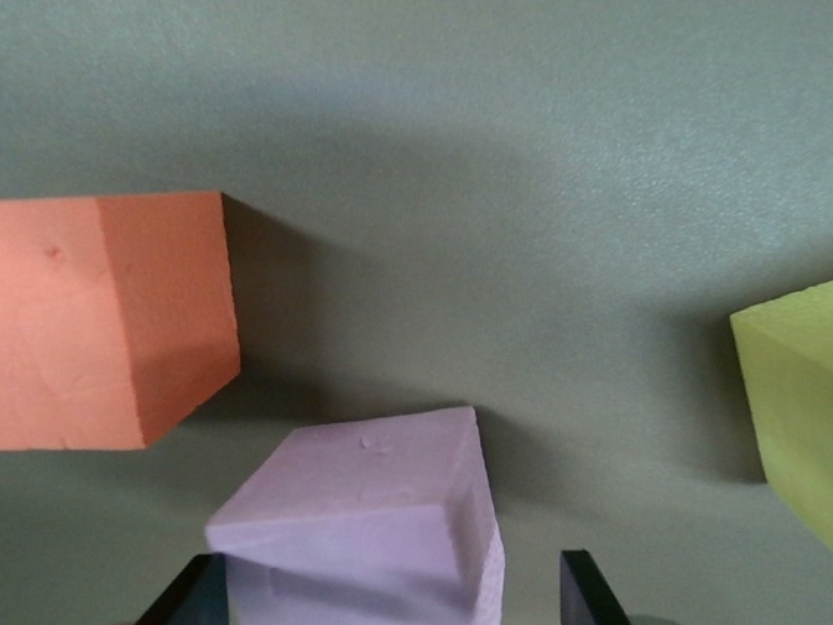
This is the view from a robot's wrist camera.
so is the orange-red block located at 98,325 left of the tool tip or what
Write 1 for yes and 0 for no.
1

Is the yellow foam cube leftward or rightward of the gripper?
right

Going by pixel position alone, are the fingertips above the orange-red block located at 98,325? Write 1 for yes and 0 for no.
0

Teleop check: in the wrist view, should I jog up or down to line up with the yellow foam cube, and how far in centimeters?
up: 6.4

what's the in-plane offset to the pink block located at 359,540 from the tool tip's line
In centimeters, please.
left: 0.7 and up: 1.9

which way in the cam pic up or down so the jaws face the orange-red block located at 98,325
up

